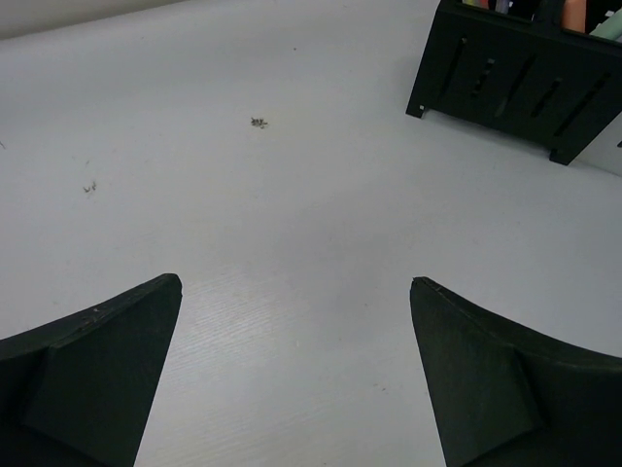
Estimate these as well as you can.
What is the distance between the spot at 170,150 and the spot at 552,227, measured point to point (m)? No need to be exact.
0.42 m
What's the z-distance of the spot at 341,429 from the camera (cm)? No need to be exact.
30 cm
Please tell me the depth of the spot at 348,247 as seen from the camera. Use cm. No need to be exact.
37 cm
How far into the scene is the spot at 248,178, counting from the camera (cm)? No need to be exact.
41 cm
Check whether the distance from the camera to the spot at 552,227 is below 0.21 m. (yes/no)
no
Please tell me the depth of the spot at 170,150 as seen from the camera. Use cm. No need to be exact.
43 cm
